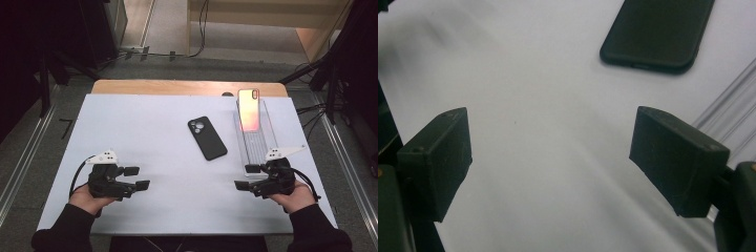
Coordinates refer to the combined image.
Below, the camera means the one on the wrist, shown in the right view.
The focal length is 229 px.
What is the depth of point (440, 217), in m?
0.072
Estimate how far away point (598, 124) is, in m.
0.190
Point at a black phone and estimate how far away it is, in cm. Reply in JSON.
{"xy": [657, 32], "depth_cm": 20.1}
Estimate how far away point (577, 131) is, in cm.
19.3
